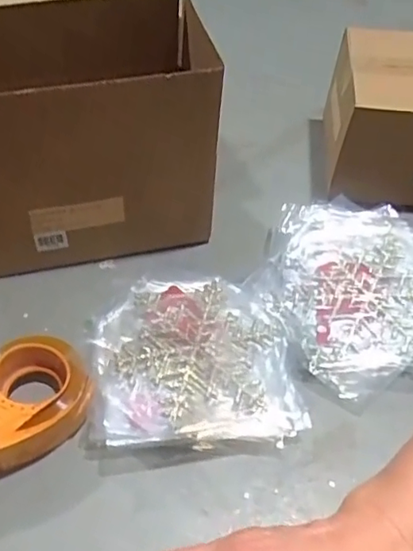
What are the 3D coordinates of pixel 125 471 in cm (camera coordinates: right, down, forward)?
(-8.4, 20.1, 57.7)

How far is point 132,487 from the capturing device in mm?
568

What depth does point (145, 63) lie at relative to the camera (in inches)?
30.26

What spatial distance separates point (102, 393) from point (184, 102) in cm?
32.8

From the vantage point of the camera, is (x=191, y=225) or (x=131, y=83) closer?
(x=131, y=83)

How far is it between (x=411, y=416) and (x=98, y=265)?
1.375 feet

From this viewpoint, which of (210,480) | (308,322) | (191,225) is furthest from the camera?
(191,225)

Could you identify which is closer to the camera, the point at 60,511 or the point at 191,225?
the point at 60,511

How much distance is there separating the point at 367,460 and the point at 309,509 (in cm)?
8.5

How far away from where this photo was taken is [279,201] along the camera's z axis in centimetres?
88.7

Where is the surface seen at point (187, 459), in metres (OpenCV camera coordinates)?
(-0.020, 0.191, 0.589)

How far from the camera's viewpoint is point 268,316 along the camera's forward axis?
2.186 feet

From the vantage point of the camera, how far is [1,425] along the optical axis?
0.53 m

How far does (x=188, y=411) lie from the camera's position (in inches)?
22.67

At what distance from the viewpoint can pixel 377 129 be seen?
778 mm

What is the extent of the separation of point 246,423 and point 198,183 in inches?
12.46

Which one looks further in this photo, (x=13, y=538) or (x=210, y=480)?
(x=210, y=480)

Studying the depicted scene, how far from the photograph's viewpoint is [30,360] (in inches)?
24.10

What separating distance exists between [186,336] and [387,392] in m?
0.23

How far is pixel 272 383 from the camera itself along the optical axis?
24.41 inches

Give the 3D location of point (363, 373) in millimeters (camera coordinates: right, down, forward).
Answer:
(175, 110, 652)

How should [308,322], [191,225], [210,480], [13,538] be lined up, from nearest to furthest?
[13,538]
[210,480]
[308,322]
[191,225]

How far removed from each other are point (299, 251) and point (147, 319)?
22.5 centimetres
